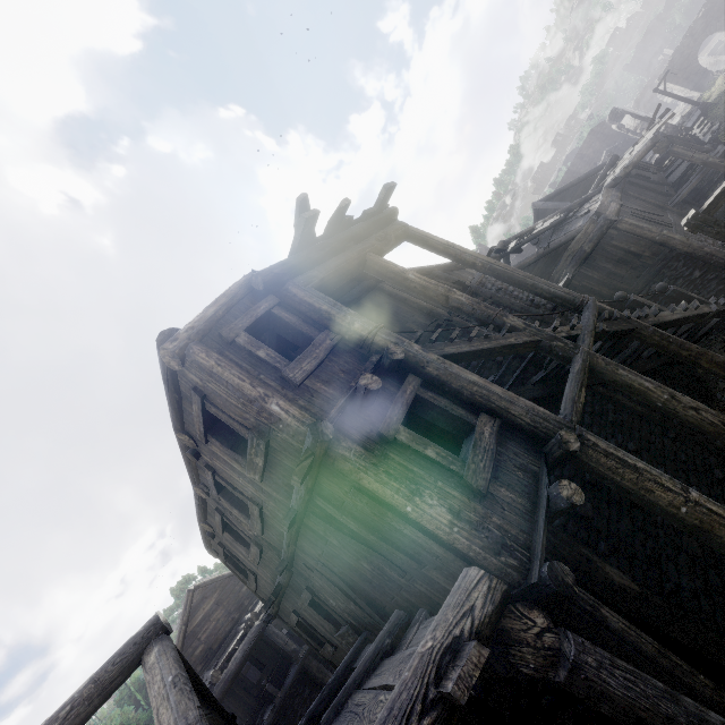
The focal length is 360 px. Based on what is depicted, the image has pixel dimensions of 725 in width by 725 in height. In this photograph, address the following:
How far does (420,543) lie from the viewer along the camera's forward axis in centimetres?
439

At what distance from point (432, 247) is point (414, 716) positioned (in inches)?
350

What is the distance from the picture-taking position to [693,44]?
40.3m

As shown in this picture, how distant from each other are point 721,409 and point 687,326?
8.01 ft

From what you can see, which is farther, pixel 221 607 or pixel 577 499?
pixel 221 607

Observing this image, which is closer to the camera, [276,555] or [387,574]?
[387,574]

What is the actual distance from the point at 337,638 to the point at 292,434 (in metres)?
6.61

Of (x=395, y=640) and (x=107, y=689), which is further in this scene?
(x=107, y=689)

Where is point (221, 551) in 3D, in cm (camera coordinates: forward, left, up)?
(1033, 402, -537)

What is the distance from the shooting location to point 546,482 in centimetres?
452

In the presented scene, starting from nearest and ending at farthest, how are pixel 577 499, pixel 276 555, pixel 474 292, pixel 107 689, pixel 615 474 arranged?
1. pixel 577 499
2. pixel 615 474
3. pixel 107 689
4. pixel 276 555
5. pixel 474 292

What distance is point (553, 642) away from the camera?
10.5ft

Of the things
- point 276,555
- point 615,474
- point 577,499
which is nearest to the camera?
point 577,499

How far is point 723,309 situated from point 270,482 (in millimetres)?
12475

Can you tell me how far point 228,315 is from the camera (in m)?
5.94

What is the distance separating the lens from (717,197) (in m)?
6.32

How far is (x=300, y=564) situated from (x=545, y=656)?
5201 mm

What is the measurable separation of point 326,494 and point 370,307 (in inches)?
251

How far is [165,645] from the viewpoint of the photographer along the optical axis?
5.61 metres

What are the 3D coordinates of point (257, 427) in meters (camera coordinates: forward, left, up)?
(5.12, 1.48, -0.92)

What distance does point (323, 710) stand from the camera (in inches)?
224

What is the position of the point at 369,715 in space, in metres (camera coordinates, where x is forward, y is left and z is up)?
(3.33, -0.07, -3.25)

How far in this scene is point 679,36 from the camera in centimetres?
6619
